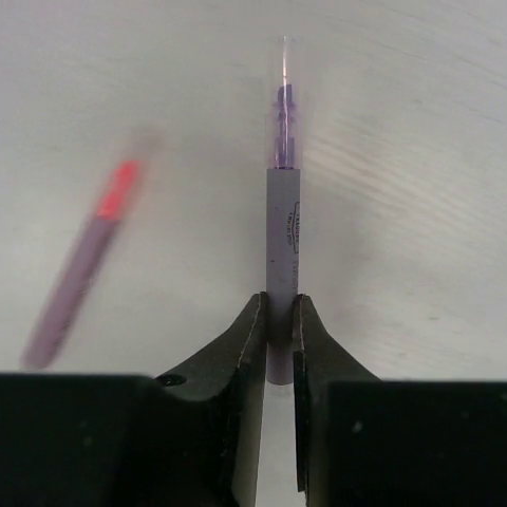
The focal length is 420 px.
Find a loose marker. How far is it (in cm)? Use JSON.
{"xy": [81, 265], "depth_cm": 17.9}
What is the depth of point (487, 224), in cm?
17.3
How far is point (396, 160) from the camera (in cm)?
17.0
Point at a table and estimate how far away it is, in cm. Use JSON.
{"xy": [469, 158], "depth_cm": 16.9}
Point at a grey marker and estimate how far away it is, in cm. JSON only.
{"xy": [281, 226], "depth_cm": 13.5}
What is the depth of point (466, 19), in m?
0.161
